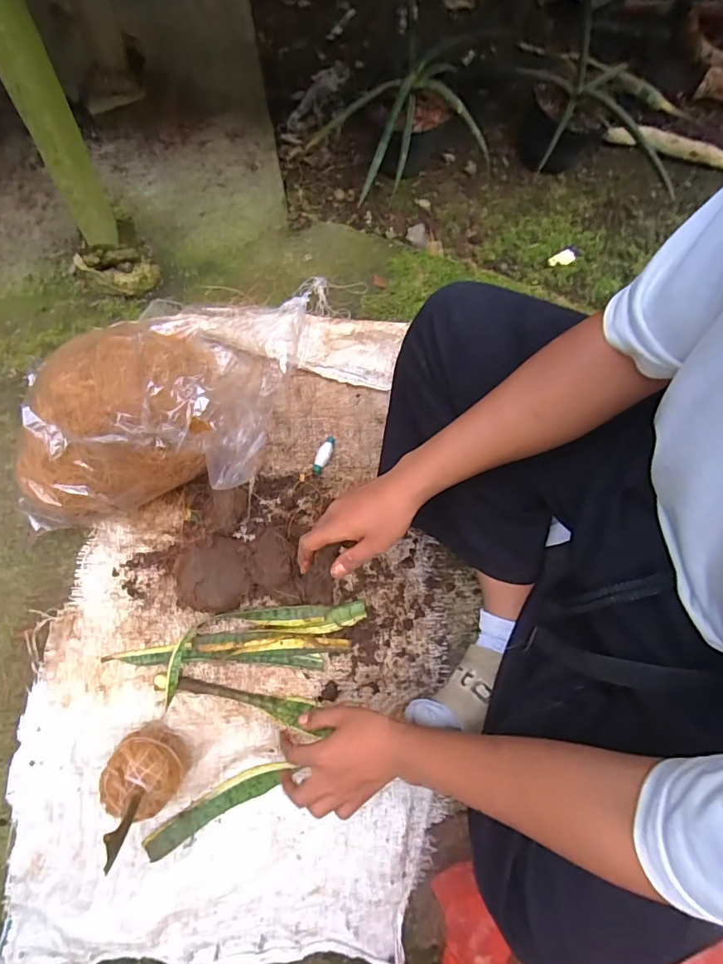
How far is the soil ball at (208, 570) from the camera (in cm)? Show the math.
Edges: (174, 575), (250, 575)
Actual span ≈ 10.1 cm
Span in pixels = 250 - 174 = 76 px
Focal length ≈ 470 px
Distance from the camera = focal length · actual span / span in pixels = 470 · 10.1 / 76 = 62.5 cm
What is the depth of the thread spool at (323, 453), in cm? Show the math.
Edges: (332, 437), (313, 475)
Actual span ≈ 6.3 cm
Span in pixels = √((332 - 313)² + (475 - 437)²) = 42 px
Distance from the camera = focal length · actual span / span in pixels = 470 · 6.3 / 42 = 70.5 cm
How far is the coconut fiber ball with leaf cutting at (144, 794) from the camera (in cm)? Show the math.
Edges: (189, 745), (104, 845)
Actual span ≈ 14.8 cm
Span in pixels = √((189 - 104)² + (845 - 745)²) = 131 px
Distance from the camera = focal length · actual span / span in pixels = 470 · 14.8 / 131 = 53.1 cm
